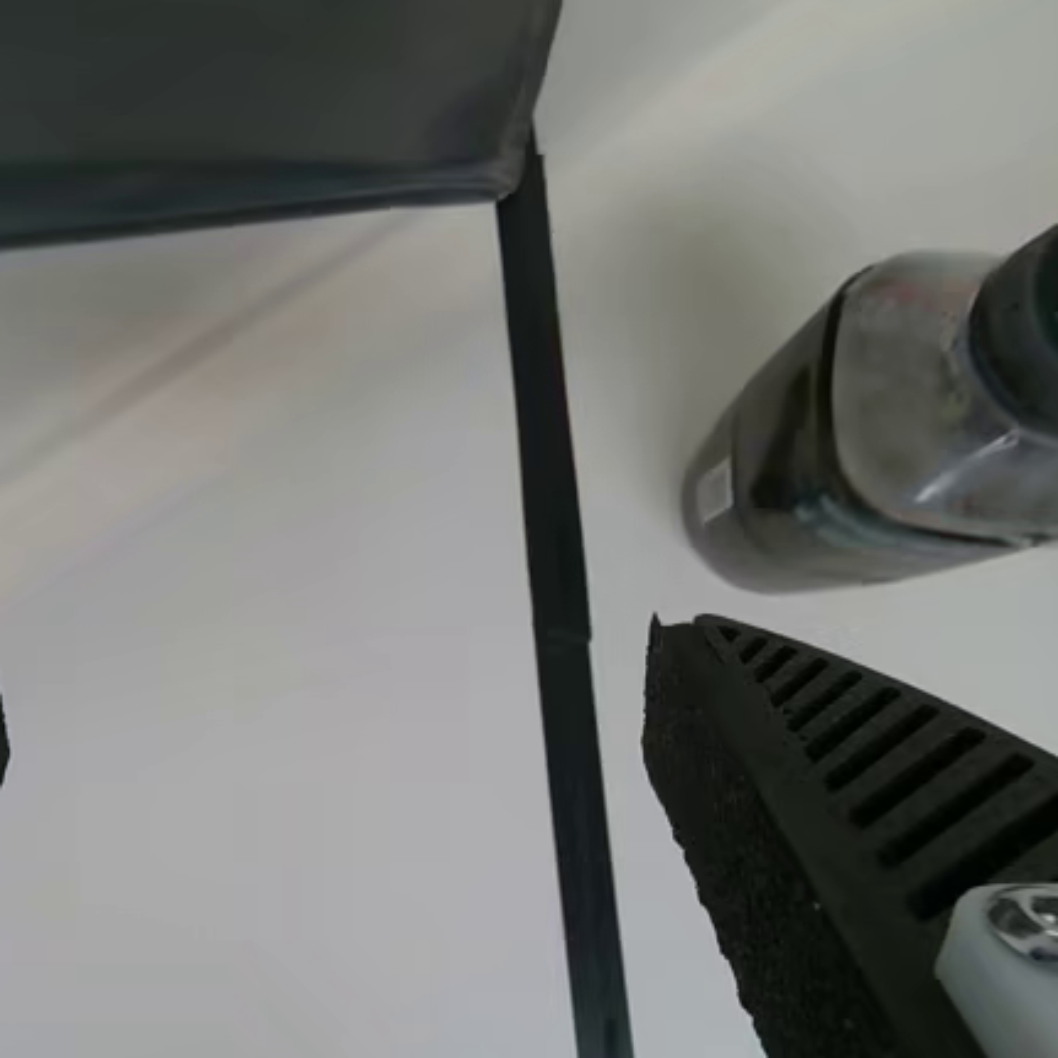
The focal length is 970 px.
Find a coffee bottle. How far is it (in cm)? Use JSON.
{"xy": [833, 452], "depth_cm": 21.4}
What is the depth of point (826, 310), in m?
0.226
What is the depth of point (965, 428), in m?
0.191
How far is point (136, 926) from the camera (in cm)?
30.6
